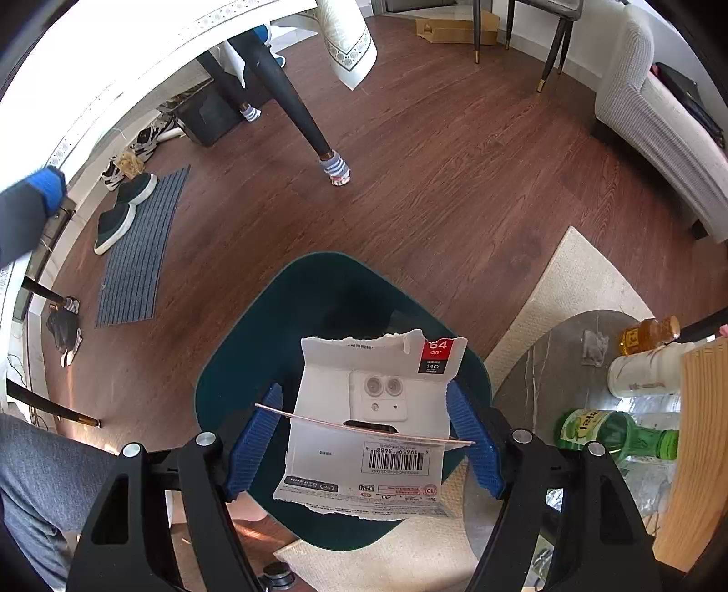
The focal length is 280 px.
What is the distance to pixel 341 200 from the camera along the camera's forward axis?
60.6 centimetres

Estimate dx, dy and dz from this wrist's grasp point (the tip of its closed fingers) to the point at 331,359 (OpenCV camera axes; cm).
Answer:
(-1.6, -1.2, 0.2)

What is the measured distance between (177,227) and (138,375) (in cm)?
44.1

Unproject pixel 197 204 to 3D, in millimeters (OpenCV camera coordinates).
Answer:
(-495, -305, 688)

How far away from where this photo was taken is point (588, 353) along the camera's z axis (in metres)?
0.314

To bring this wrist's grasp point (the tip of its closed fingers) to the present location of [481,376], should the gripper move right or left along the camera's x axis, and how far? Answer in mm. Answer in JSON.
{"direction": "right", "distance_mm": 92}

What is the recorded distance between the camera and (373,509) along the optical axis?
0.312 ft

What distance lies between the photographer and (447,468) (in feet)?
0.597

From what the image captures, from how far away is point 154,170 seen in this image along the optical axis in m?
0.823

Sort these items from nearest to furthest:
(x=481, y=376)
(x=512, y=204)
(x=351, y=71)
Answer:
(x=481, y=376) → (x=351, y=71) → (x=512, y=204)

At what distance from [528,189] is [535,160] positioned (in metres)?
0.131

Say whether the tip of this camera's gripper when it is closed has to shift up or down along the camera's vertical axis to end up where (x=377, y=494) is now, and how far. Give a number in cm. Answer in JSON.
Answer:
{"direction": "down", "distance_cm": 4.4}

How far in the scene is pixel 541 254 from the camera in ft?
1.654

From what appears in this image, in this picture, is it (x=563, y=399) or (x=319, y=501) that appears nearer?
(x=319, y=501)

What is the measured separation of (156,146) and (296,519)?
59.70 inches

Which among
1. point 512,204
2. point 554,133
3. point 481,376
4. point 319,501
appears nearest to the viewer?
point 319,501

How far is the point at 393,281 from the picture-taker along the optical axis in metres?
0.535

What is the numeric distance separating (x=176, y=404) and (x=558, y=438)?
750 millimetres

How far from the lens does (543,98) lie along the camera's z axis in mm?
661

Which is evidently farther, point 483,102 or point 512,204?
point 483,102

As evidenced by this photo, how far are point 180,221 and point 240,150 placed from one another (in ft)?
0.965

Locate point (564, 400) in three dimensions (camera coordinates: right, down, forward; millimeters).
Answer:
(285, 133, 304)

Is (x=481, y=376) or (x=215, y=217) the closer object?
(x=481, y=376)

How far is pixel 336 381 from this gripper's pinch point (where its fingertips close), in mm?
14

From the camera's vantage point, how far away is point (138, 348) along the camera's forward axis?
0.582m

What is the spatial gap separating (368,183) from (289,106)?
270 millimetres

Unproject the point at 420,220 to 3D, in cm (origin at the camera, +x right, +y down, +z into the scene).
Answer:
(12.1, -18.4, 56.4)
